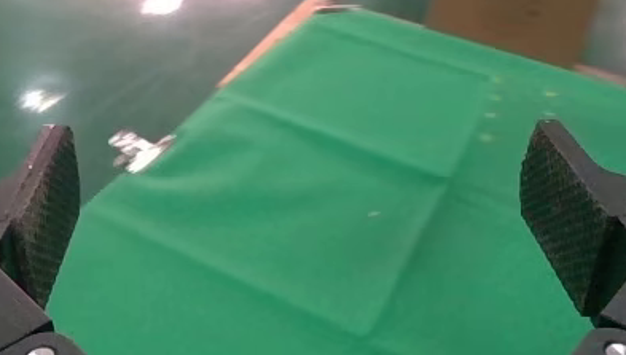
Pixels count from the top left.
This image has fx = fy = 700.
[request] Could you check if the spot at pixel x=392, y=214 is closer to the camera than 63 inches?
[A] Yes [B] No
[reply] [A] Yes
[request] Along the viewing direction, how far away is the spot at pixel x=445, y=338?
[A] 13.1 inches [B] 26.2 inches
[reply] [B] 26.2 inches
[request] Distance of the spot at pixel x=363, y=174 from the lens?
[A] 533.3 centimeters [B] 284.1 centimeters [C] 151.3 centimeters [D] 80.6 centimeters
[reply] [D] 80.6 centimeters
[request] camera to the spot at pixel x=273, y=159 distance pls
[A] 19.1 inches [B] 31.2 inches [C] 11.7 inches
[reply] [B] 31.2 inches
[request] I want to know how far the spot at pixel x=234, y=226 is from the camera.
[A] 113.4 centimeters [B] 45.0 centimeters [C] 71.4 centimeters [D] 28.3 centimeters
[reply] [C] 71.4 centimeters
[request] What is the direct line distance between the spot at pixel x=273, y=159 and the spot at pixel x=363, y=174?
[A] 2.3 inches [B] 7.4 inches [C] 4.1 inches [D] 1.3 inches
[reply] [C] 4.1 inches
